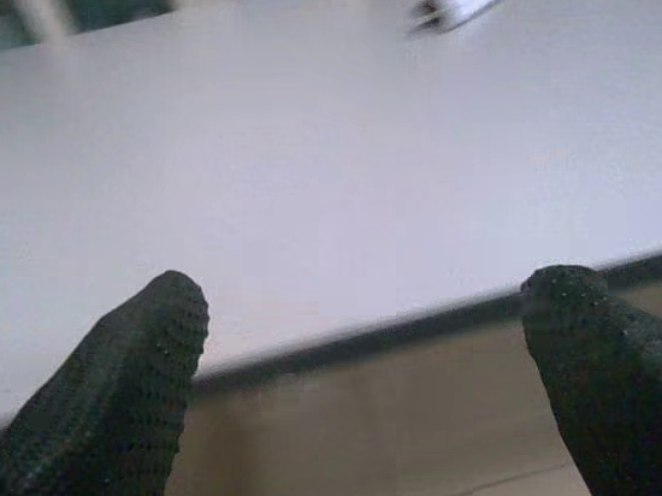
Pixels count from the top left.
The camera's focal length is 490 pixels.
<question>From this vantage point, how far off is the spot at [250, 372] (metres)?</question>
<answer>0.185 metres</answer>
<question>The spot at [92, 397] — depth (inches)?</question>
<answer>2.4 inches</answer>
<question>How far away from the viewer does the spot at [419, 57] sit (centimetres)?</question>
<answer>39.3 centimetres</answer>
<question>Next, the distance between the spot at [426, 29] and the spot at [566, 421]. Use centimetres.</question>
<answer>42.7 centimetres</answer>
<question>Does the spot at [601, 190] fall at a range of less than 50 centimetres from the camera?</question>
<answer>Yep</answer>
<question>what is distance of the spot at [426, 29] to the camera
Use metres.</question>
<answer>0.445 metres</answer>
